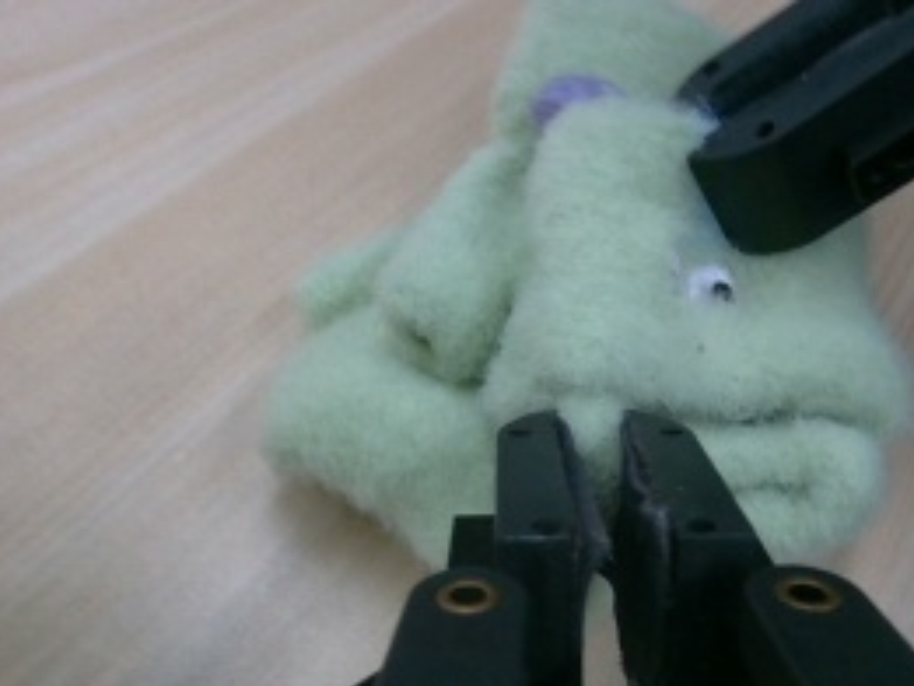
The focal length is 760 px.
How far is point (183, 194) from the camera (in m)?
0.170
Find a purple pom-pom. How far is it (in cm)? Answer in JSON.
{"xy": [572, 89], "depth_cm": 13.0}
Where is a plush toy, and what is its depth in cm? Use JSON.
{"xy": [562, 295], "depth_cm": 10.5}
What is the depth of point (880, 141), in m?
0.109
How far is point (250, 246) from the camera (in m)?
0.166
